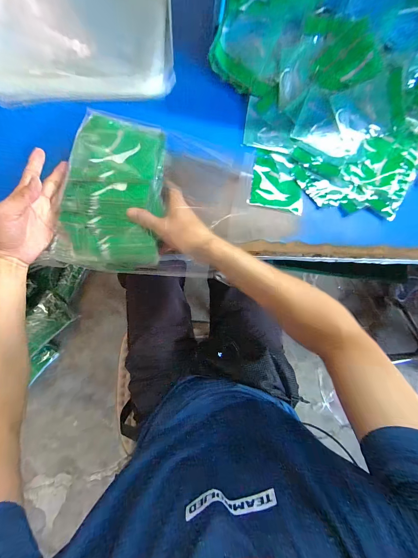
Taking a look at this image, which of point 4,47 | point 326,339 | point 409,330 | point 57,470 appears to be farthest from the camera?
point 409,330

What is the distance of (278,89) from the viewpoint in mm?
477

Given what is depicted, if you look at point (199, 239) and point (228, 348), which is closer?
point (199, 239)

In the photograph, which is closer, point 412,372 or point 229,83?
point 229,83

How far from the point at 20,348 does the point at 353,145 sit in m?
0.695

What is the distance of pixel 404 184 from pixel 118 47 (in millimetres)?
797

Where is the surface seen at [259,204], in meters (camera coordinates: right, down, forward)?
(0.098, -0.145, 0.458)

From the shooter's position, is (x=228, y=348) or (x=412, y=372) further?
(x=412, y=372)

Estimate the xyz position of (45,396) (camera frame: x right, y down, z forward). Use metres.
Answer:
(-0.705, 0.507, 1.019)

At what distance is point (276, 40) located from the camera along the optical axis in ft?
1.471

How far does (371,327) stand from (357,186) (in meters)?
1.178

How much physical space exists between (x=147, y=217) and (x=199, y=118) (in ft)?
0.903

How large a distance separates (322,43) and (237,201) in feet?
1.102

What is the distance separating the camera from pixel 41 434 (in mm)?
1033

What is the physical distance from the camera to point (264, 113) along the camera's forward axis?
1.596 feet

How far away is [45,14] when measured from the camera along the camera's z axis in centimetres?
55.0

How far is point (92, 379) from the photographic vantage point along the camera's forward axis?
1.161 meters

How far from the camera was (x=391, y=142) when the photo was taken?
490mm

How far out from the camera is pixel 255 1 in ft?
1.412

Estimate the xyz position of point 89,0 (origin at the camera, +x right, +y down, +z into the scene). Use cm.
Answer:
(-28.9, -67.1, 57.0)

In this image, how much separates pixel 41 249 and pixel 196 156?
1.033 feet

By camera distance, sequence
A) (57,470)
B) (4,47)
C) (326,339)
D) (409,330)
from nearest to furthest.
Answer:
1. (326,339)
2. (4,47)
3. (57,470)
4. (409,330)

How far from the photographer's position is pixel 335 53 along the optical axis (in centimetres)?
45.2
